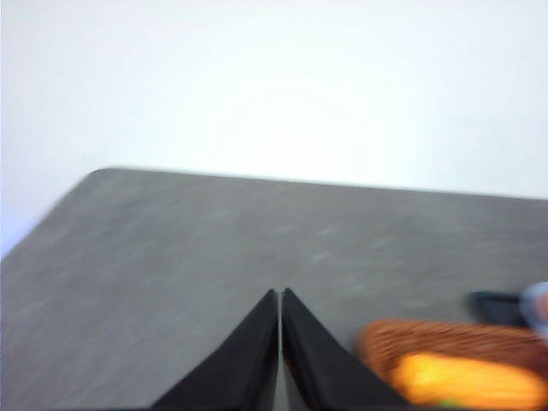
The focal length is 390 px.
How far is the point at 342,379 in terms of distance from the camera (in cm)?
7.6

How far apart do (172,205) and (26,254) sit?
0.229 m

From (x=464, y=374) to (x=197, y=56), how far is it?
633mm

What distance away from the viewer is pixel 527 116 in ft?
2.573

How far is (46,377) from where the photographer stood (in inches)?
14.57

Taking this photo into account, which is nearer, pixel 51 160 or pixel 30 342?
pixel 30 342

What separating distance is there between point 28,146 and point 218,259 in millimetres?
493

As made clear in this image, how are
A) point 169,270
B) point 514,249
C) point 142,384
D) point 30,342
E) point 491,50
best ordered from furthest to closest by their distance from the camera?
point 491,50, point 514,249, point 169,270, point 30,342, point 142,384

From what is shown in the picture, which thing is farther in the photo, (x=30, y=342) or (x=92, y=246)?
(x=92, y=246)

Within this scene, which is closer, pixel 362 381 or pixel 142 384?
pixel 362 381

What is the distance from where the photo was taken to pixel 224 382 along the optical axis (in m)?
0.075

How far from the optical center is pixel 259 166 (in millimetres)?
811

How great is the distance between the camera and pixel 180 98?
736 millimetres

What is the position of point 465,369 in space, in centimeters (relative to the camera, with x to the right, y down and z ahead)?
(16.1, 14.7, 35.0)

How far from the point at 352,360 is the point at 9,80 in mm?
846

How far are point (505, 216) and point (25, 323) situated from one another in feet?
2.647

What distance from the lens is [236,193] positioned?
29.50 inches

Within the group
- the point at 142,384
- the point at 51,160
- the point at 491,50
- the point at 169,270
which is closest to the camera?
the point at 142,384

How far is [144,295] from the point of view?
480 mm

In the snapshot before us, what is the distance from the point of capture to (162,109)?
0.744 meters

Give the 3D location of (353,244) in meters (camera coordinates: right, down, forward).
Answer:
(0.110, 0.064, 0.628)

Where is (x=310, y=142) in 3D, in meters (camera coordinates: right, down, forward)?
(0.052, -0.127, 0.792)

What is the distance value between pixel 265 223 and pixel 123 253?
0.750ft
